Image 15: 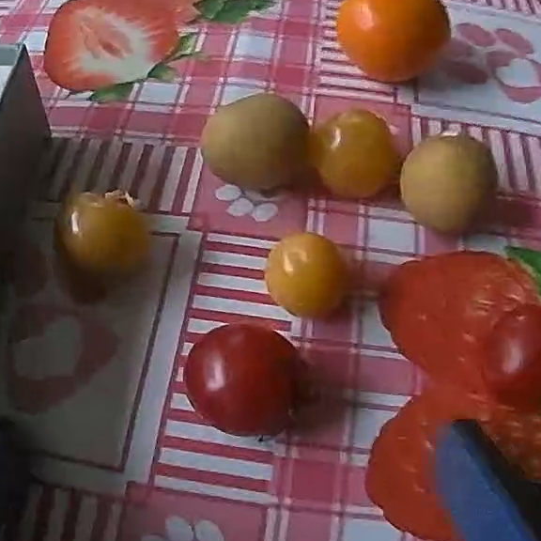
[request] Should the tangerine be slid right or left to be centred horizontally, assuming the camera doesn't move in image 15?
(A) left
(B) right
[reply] A
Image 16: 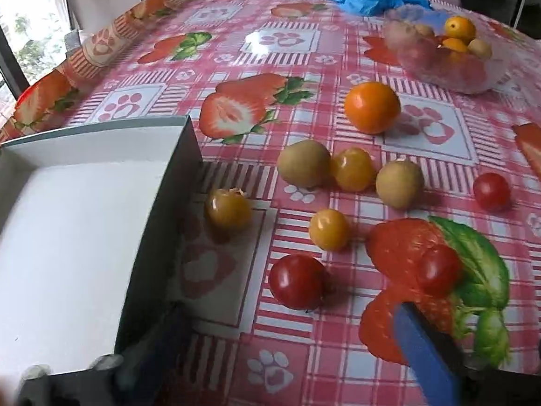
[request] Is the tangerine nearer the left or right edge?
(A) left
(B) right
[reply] B
